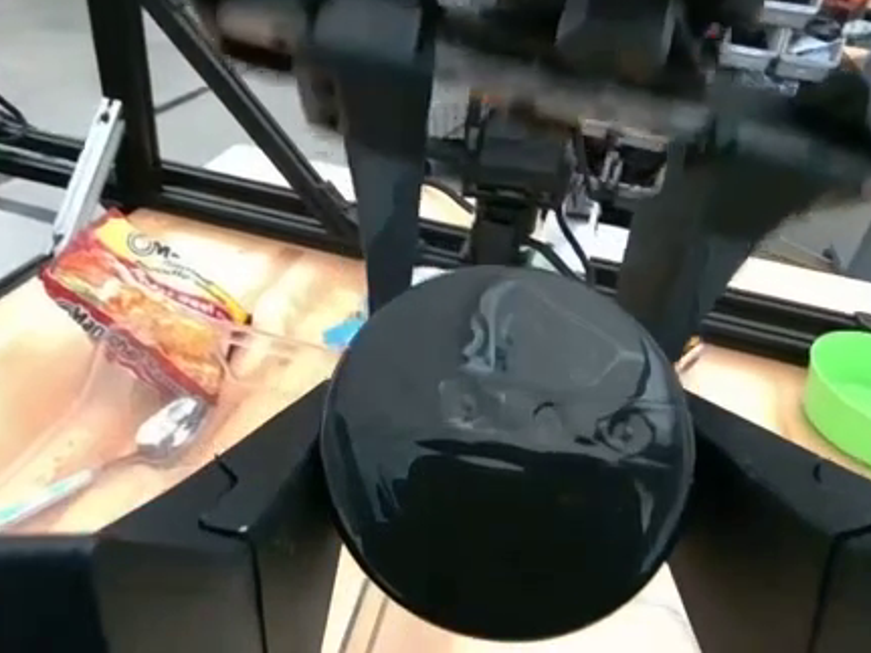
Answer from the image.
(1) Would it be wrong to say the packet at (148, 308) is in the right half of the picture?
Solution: yes
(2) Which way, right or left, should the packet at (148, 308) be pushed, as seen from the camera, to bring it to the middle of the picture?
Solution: right
